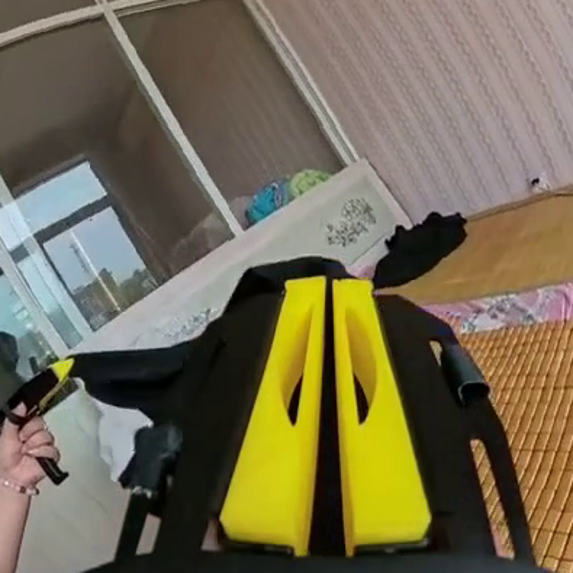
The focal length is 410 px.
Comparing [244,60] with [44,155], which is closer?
[44,155]

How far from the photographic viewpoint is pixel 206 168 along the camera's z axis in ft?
7.196

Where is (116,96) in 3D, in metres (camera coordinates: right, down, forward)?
(-0.897, -0.974, 1.909)

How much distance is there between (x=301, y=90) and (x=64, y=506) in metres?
2.715

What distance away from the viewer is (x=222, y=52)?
2.286 metres

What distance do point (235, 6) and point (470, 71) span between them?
5.182 ft

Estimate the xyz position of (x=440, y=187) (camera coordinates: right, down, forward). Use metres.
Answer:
(0.940, -0.612, 2.360)

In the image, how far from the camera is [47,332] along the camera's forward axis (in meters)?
1.590

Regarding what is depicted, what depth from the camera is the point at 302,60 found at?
8.189ft

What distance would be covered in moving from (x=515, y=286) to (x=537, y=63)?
3.929 ft

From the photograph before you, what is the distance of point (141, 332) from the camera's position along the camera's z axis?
5.692 ft

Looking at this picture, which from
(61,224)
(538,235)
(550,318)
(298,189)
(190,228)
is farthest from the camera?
(298,189)

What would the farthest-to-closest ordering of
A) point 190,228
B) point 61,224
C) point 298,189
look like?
point 298,189 → point 190,228 → point 61,224

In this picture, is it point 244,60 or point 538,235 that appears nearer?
point 538,235

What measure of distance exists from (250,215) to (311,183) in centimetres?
44.1

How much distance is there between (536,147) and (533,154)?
0.045m

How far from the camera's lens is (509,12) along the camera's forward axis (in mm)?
1504

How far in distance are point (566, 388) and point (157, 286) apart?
5.688ft

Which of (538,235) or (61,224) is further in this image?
(61,224)

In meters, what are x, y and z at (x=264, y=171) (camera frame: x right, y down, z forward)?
(-0.140, -0.695, 2.434)

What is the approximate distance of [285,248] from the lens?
213.7cm

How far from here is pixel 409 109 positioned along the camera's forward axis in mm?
2213

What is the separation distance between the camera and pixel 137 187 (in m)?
1.958
